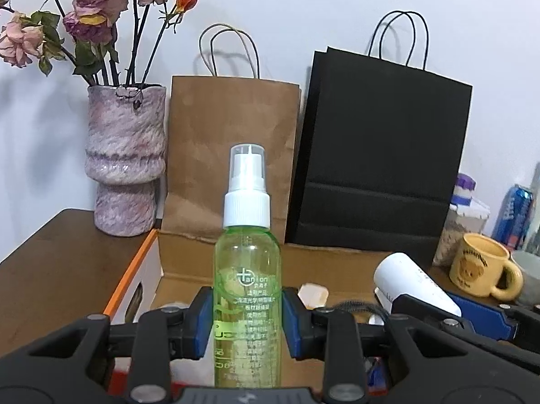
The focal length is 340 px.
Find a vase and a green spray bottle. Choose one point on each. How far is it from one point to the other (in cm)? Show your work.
Vase: at (126, 142), depth ≈ 45.6 cm
Green spray bottle: at (246, 260), depth ≈ 13.6 cm
Offset in the image plane ≈ 21.2 cm
Depth offset = 45.6 − 13.6 = 32.0 cm
Straight-line distance = √(offset in the image plane² + depth offset²) = √(21.2² + 32.0²) = 38.4 cm
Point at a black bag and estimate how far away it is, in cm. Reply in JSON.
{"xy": [384, 127], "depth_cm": 45.5}
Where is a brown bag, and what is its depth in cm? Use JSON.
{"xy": [216, 113], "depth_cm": 50.9}
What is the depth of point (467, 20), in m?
0.47
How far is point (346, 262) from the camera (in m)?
0.42
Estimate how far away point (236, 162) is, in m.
0.15
